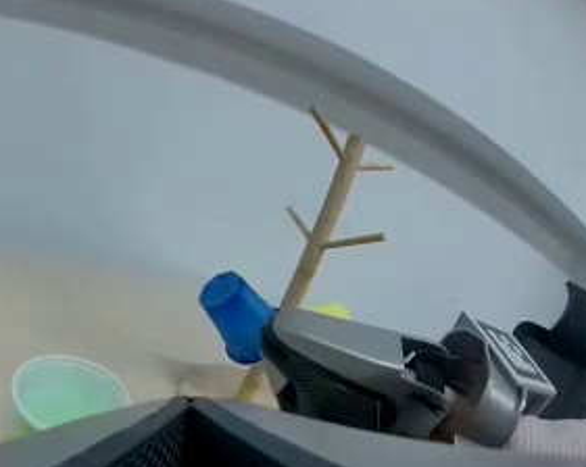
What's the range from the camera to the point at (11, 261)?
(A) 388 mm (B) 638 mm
(A)

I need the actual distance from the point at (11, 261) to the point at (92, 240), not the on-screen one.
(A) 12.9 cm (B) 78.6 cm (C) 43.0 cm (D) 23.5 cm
(C)

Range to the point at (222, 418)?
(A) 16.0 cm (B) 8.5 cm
(B)

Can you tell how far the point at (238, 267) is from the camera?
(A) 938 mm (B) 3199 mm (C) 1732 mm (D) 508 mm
(A)

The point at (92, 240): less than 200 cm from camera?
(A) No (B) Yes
(B)

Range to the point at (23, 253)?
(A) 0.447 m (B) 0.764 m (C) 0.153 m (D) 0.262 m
(A)

